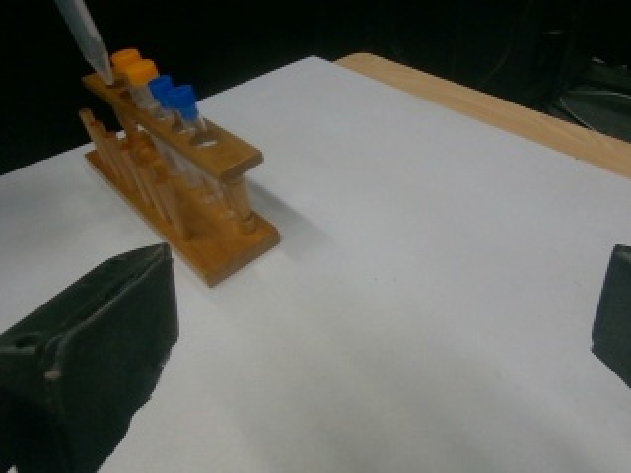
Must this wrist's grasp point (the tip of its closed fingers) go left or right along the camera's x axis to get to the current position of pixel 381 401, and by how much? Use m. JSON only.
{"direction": "right", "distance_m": 0.023}

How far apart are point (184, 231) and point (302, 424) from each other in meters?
0.172

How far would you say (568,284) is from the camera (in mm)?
289

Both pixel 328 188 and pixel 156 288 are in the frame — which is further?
pixel 328 188

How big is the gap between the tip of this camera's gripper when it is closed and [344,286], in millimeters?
200

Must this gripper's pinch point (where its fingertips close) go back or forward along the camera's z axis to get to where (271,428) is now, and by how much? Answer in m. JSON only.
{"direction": "forward", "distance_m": 0.129}

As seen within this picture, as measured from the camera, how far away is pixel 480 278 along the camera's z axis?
0.301m

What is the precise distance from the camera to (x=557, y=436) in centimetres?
21.9

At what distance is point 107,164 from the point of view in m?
0.425

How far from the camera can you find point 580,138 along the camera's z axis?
1.474ft

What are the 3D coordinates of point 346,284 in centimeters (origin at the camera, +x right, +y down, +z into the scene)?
(2.3, 3.5, 31.0)

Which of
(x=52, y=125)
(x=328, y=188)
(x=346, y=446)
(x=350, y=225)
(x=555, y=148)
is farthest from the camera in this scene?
(x=52, y=125)

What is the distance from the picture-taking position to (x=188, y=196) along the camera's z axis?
381mm

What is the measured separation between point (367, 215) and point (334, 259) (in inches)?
2.24

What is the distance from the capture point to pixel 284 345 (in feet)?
0.912

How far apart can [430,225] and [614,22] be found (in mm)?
2043

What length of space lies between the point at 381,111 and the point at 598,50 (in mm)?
1887

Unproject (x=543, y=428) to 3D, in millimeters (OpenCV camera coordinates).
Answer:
(123, 104, 223)

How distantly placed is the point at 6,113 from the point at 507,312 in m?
0.798

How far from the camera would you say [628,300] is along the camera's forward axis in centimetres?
7.4

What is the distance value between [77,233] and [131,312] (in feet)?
1.173

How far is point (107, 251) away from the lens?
14.25 inches

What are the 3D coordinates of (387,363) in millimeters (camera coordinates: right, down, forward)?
(45, 79, 262)

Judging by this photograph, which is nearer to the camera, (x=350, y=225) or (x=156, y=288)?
(x=156, y=288)

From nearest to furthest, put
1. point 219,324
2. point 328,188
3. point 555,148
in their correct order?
point 219,324 → point 328,188 → point 555,148

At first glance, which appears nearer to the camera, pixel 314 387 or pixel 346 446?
pixel 346 446

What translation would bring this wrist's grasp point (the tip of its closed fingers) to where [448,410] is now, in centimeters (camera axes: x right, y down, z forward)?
(6.0, 9.0, 12.4)
